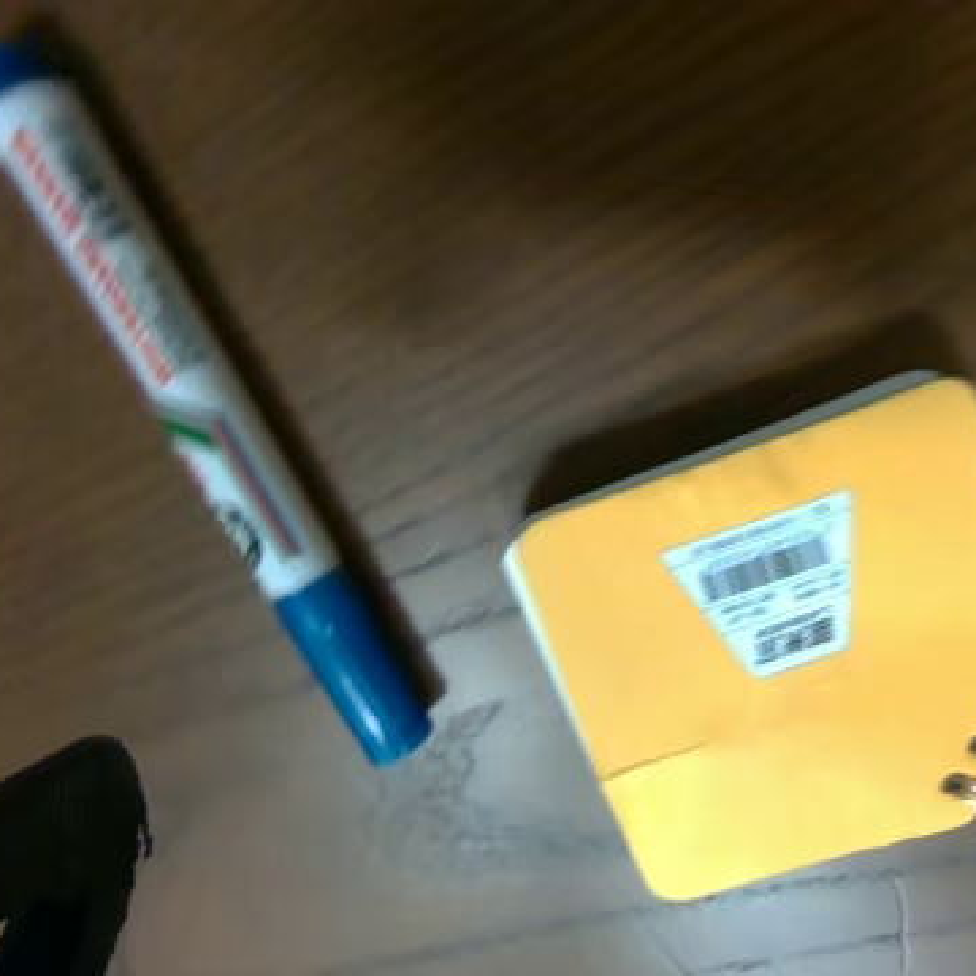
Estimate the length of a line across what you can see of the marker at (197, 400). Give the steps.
Physical size ≈ 1.4 cm
Opposite edges: (162, 422), (234, 378)
Size in pixels = √((234 − 162)² + (422 − 378)²) = 84 px
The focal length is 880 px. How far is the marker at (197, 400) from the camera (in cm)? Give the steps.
Depth = focal length × physical size ÷ size in pixels = 880 × 1.4 ÷ 84 = 14.7 cm
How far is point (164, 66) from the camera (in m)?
0.15
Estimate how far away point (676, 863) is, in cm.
16.1
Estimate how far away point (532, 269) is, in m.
0.15
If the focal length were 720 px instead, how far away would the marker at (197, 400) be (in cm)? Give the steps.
Depth = focal length × physical size ÷ size in pixels = 720 × 1.4 ÷ 84 = 12.0 cm
